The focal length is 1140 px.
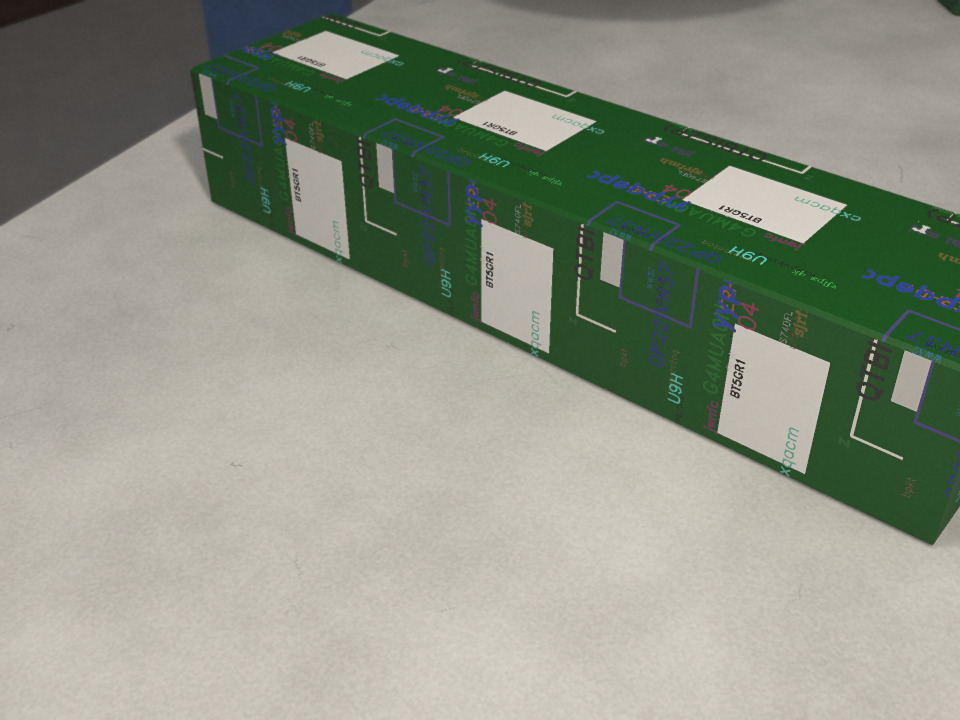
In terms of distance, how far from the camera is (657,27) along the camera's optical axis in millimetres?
379

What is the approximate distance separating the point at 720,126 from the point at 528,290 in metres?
0.122

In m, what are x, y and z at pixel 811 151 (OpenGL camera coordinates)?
(0.089, 0.056, -0.307)

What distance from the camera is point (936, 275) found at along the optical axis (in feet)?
0.628

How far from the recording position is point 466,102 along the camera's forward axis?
0.247 meters

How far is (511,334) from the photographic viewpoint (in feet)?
0.769

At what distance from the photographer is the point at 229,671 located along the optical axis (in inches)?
6.74

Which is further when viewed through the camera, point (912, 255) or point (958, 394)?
point (912, 255)

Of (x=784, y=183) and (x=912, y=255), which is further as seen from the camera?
(x=784, y=183)

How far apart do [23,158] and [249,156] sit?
219.7 cm

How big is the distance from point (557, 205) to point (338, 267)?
0.069 m

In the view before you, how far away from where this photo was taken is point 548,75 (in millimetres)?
348

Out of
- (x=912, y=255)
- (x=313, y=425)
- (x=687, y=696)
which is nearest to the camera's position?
(x=687, y=696)

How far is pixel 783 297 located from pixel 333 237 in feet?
0.364

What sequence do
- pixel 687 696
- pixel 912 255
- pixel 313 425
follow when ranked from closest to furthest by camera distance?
pixel 687 696 → pixel 912 255 → pixel 313 425

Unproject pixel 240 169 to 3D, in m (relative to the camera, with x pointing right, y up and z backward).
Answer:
(-0.057, 0.045, -0.269)

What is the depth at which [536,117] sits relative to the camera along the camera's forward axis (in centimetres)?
24.1

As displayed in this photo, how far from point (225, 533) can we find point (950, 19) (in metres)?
0.313

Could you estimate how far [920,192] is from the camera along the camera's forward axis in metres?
0.289

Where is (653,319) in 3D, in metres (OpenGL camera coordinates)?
(0.031, 0.007, -0.207)

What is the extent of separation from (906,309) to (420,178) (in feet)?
0.319

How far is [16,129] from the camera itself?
2364 millimetres

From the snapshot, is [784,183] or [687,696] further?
[784,183]
